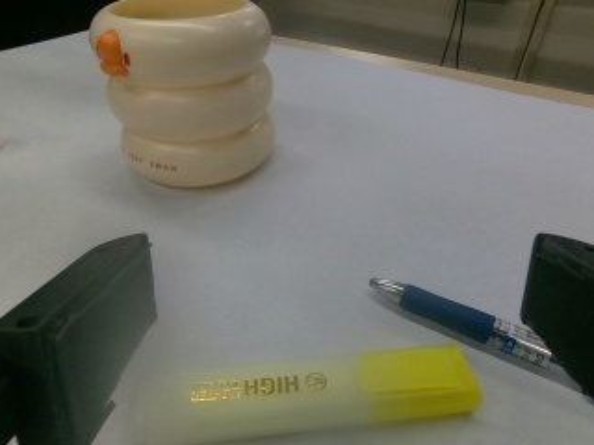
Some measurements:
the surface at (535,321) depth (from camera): 89 millimeters
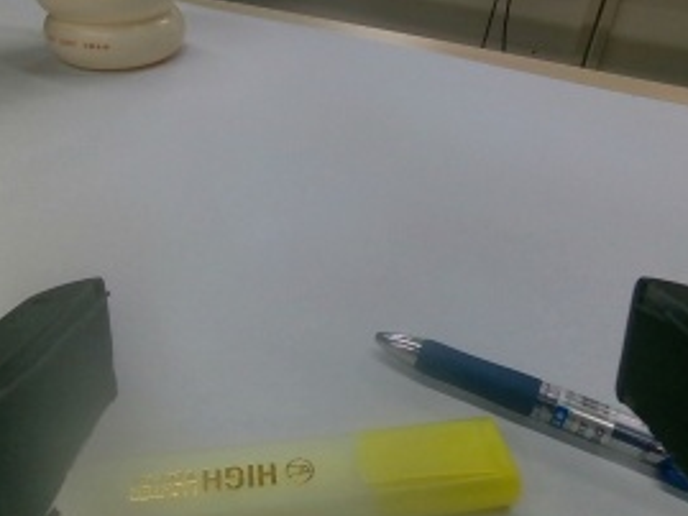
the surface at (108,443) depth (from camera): 160 millimeters
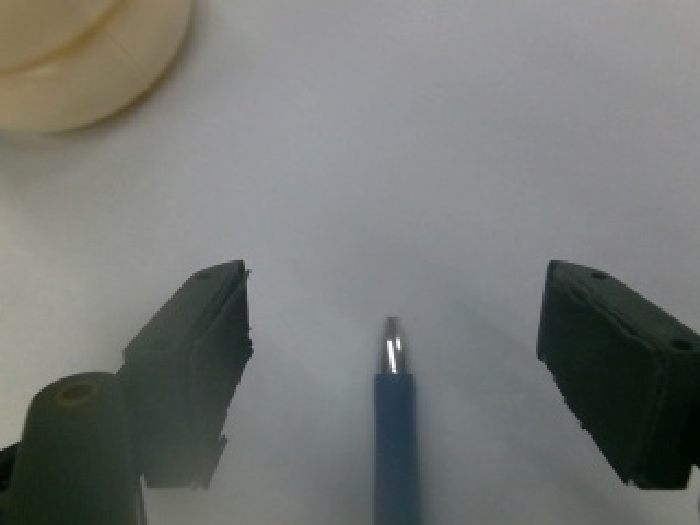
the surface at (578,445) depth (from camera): 123 millimeters
